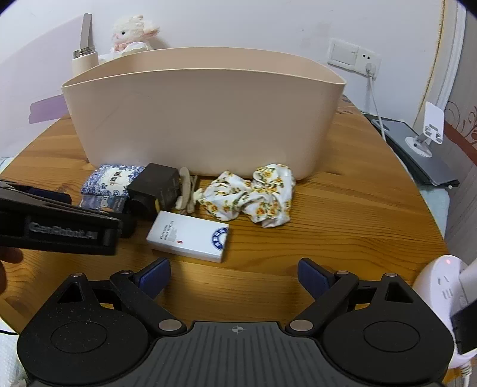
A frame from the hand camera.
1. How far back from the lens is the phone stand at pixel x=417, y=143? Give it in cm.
Somewhere near 45.2 centimeters.
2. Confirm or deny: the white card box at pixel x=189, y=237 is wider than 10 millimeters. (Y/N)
Y
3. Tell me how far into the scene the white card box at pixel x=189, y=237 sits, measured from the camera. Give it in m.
Looks like 0.161 meters.
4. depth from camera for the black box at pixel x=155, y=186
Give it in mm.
The black box at pixel x=155, y=186 sits about 173 millimeters away.
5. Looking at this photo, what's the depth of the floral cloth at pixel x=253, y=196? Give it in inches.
7.1 inches or so.
